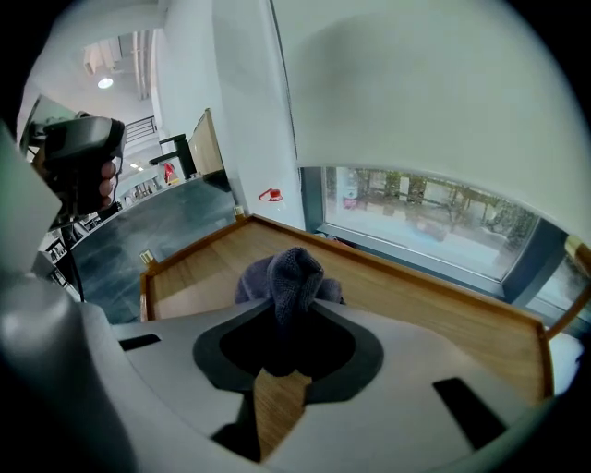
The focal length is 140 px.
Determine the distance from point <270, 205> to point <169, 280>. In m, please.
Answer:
0.321 metres
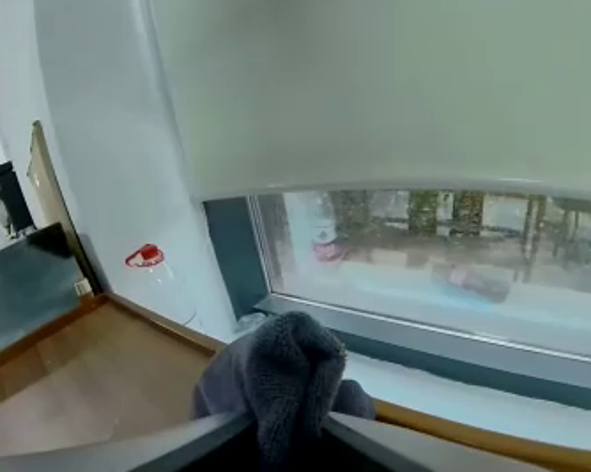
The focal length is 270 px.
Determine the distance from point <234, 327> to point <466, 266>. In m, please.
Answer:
0.599 metres
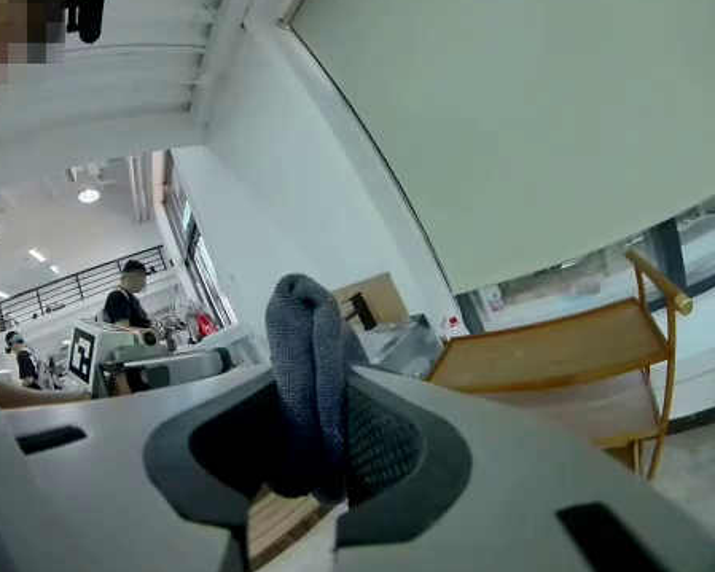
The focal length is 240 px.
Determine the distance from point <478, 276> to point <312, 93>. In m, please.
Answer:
1.120 metres
